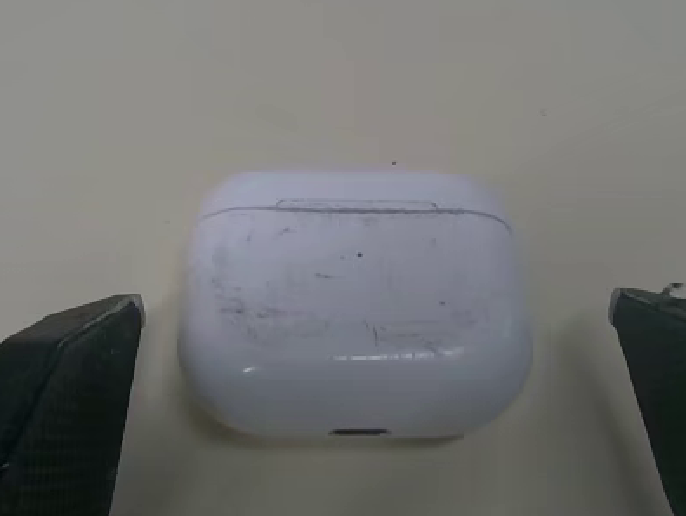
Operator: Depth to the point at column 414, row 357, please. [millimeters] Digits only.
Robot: 90
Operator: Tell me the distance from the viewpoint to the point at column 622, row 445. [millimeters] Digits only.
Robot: 105
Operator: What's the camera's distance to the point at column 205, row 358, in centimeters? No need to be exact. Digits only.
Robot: 9
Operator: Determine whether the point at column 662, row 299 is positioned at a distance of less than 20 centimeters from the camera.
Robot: yep
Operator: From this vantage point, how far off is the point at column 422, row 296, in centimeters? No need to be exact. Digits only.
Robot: 9
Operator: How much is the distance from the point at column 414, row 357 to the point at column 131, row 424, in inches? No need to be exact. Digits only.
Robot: 2
